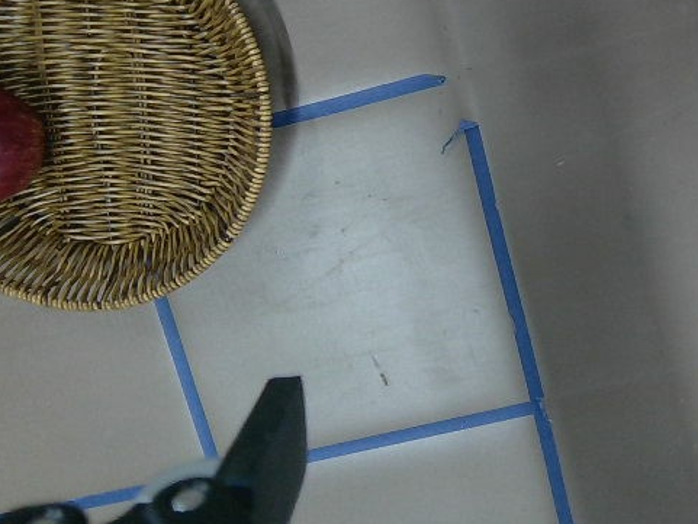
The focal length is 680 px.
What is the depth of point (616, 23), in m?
0.43
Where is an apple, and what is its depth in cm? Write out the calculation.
Position in the image: (6, 124)
Edge pixels: (8, 93), (8, 198)
Size in the image = 198 - 93 = 105 px
Physical size ≈ 6.4 cm
Distance from the camera = focal length × physical size / size in the image = 680 × 6.4 / 105 = 41.4 cm
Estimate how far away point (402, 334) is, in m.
0.47
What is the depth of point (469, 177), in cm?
44.9
